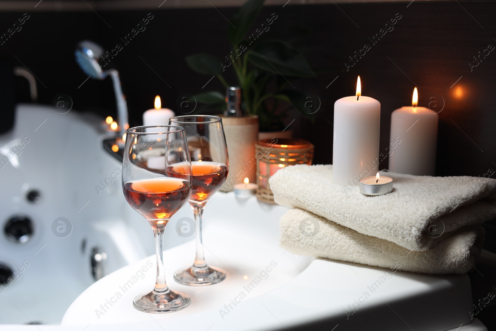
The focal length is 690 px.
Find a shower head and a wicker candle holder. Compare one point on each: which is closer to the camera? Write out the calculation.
Shower head: at (95, 72), depth ≈ 145.3 cm
Wicker candle holder: at (277, 161), depth ≈ 99.8 cm
Compare the depths: 99.8 < 145.3
Closer: wicker candle holder
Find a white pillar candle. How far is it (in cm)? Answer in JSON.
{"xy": [355, 138], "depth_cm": 82.5}
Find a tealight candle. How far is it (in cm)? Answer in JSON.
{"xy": [376, 185], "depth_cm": 77.7}
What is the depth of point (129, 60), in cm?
191.1
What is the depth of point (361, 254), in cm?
77.9
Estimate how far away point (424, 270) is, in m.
0.75
